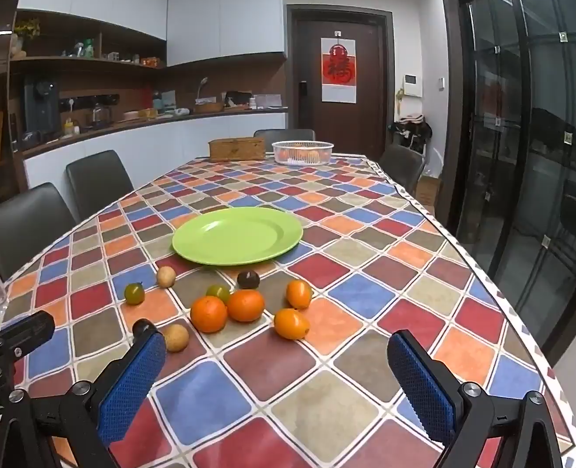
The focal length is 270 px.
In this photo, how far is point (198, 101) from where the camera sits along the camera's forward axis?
2204 mm

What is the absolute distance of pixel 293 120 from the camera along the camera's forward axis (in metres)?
2.293

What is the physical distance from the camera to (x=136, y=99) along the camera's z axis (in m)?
1.939

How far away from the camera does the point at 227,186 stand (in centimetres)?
78.9

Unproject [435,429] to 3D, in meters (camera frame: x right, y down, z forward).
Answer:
(0.046, 0.058, 0.057)

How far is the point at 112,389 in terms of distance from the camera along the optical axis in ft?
0.192

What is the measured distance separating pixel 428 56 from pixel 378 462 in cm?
268.4

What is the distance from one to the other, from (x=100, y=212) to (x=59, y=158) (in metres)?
0.621

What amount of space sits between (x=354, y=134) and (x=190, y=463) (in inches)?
107.57

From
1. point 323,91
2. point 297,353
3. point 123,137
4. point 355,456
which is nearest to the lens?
point 355,456

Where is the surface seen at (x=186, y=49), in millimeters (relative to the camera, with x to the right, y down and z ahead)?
(-839, -1591, 1797)

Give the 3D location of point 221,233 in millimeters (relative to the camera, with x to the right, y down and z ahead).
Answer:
(-119, -2, 477)

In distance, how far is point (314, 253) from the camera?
16.62 inches

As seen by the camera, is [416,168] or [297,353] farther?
[416,168]

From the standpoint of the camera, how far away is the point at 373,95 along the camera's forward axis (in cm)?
231.8

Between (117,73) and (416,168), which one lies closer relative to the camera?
(416,168)

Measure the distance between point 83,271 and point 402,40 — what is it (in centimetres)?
282.2

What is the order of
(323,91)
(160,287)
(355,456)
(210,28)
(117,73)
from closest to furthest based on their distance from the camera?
(355,456) < (160,287) < (117,73) < (210,28) < (323,91)

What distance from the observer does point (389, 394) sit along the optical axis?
0.640 feet

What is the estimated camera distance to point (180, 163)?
84.07 inches

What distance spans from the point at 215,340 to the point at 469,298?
1.094ft

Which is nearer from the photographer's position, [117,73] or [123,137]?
[123,137]

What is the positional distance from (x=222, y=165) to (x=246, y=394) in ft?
3.396
